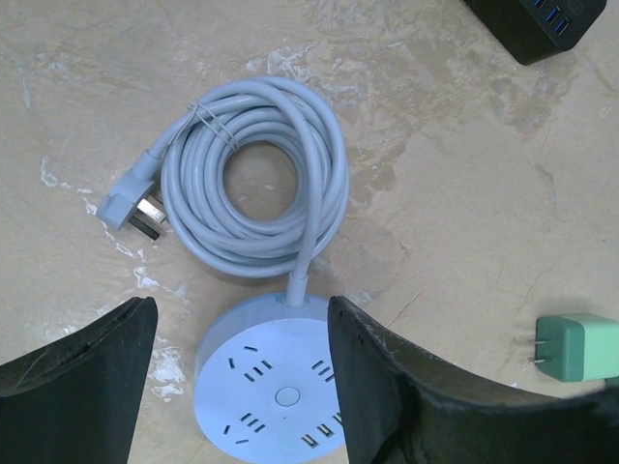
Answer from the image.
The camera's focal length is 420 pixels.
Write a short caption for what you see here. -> A pale-blue power strip with its cord neatly coiled on a beige floor.
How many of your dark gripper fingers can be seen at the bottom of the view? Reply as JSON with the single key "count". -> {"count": 2}
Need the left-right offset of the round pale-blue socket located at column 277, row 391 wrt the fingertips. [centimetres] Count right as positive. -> +1.6
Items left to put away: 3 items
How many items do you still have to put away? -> I still have 3 items to put away.
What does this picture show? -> A round pale-blue power strip with a coiled cord and plug lies on a worn beige surface between two dark gripper fingers, with a green plug-in adapter on the right and part of a black device with blue USB ports at the top right.
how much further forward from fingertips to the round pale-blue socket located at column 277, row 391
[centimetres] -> 1.3
